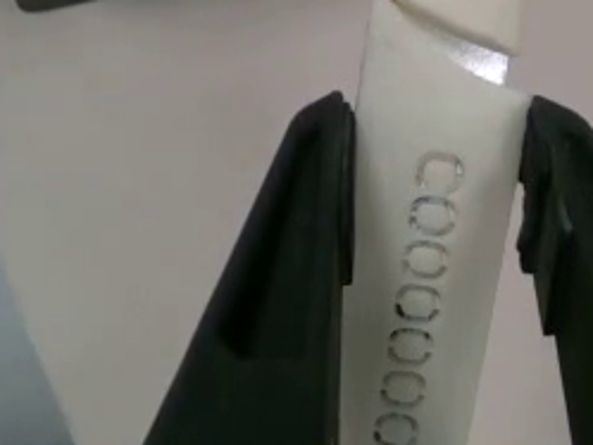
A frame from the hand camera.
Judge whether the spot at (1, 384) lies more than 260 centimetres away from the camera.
no
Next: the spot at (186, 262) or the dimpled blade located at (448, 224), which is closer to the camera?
dimpled blade located at (448, 224)
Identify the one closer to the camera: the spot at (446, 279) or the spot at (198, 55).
spot at (446, 279)
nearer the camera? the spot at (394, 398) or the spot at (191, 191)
spot at (394, 398)
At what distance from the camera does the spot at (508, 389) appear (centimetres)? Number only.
32.1
